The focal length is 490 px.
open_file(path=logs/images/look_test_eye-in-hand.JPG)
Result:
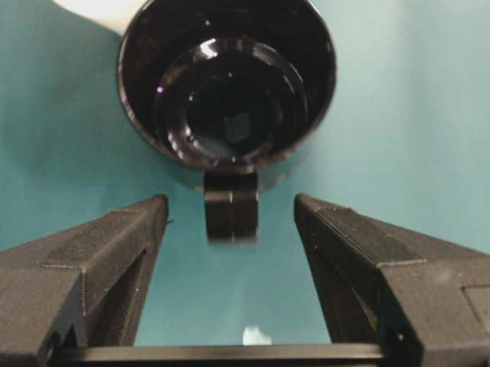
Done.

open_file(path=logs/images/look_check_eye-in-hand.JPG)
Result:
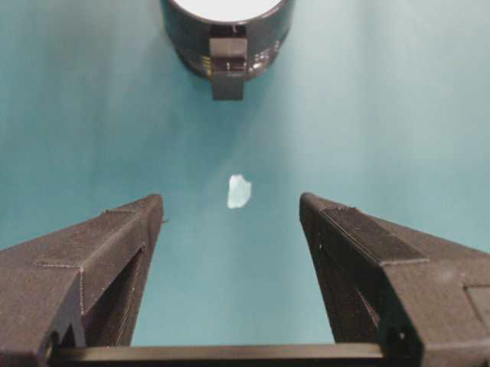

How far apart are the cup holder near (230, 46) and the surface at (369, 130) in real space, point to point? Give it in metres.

about 0.100 m

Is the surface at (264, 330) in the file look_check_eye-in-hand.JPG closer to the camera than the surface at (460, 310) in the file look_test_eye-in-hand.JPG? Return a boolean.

false

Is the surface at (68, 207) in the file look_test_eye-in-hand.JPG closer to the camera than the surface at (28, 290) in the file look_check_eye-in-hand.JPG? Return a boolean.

false

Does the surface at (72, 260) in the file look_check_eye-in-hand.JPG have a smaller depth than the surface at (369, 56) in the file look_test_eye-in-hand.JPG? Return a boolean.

true

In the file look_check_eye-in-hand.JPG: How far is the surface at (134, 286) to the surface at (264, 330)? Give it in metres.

about 0.122 m

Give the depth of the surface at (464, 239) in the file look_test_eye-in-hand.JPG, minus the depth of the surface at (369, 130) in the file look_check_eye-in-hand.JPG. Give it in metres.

-0.066 m

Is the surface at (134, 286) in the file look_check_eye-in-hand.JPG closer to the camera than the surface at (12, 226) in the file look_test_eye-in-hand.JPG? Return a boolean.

true

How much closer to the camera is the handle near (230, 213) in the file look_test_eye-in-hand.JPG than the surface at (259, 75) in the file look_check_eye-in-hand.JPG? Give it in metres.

0.132 m

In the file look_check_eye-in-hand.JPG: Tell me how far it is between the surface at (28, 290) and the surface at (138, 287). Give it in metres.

about 0.052 m

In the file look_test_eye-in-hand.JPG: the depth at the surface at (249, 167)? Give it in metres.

about 0.146 m

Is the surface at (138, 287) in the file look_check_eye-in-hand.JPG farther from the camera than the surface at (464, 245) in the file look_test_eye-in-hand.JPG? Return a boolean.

false

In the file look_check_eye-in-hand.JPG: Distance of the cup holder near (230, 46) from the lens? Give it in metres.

about 0.213 m

